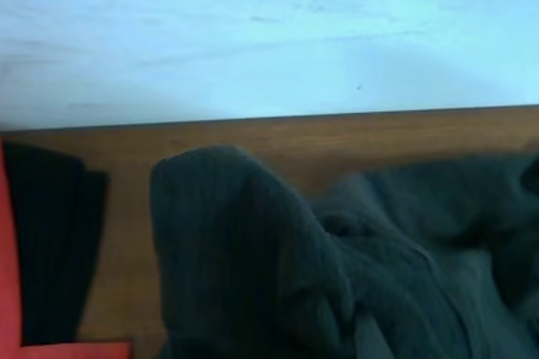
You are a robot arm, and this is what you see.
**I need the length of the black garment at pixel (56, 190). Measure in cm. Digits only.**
12

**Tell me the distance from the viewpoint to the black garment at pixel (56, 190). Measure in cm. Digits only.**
30

